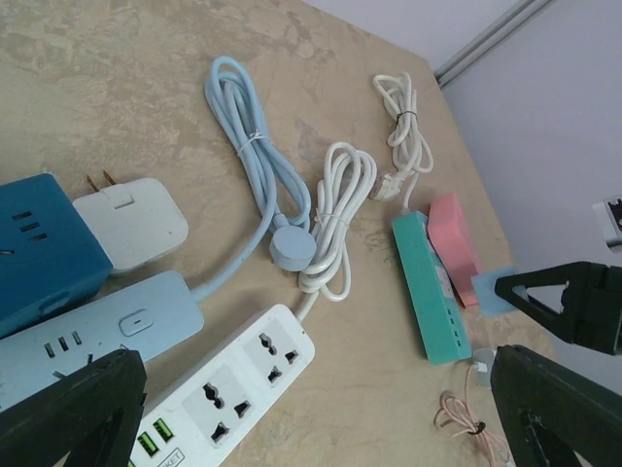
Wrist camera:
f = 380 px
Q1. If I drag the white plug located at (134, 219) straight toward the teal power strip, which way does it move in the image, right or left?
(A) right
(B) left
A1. (A) right

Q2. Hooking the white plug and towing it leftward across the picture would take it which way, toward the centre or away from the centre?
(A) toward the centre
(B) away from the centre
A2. (B) away from the centre

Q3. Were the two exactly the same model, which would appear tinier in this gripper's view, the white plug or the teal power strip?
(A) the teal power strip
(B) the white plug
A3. (A) the teal power strip

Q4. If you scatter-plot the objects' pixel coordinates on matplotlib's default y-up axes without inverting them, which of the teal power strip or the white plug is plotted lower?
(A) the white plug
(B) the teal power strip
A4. (A) the white plug

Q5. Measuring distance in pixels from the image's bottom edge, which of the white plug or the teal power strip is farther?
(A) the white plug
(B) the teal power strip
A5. (A) the white plug

